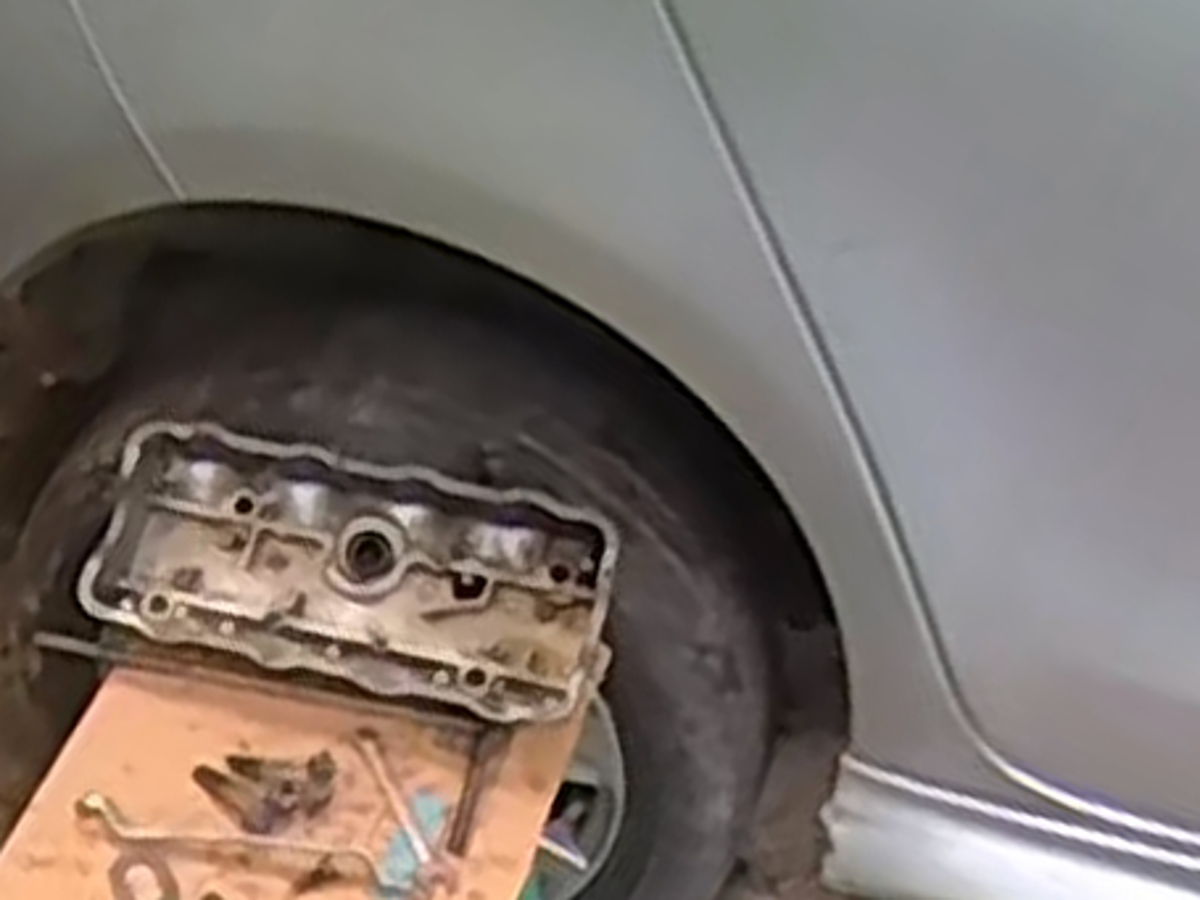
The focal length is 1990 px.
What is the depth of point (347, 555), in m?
1.227
